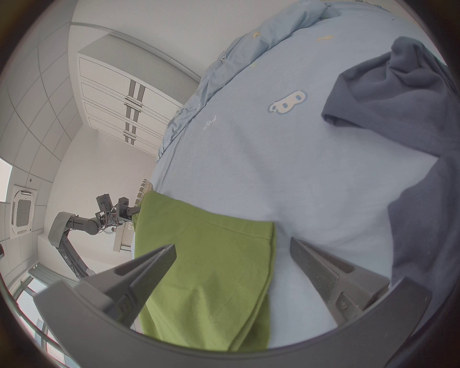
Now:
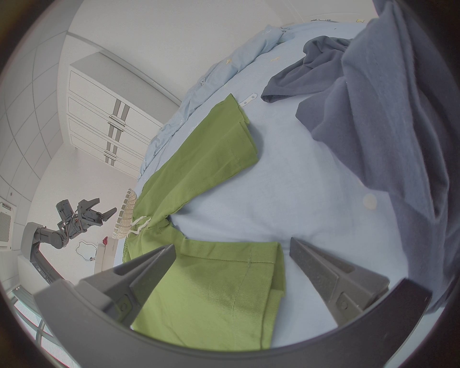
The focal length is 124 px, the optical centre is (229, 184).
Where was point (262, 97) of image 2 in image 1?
[324, 116]
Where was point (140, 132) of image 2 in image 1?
[158, 112]
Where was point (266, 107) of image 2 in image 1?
[327, 135]
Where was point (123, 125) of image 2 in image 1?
[139, 106]
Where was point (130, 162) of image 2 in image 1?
[150, 141]
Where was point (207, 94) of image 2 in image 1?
[229, 75]
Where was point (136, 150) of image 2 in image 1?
[155, 130]
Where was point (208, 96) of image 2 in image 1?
[230, 77]
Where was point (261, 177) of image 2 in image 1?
[292, 289]
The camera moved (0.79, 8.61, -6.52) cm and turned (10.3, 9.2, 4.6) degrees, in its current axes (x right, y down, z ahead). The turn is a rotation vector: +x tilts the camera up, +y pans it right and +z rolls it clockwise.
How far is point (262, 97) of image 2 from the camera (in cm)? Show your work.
Same point in image 1: (324, 116)
Lens distortion: too large to triangulate
Estimated depth: about 16.3 cm
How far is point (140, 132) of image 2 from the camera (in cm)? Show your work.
Same point in image 1: (158, 112)
Lens distortion: too large to triangulate
Estimated depth: about 122.9 cm
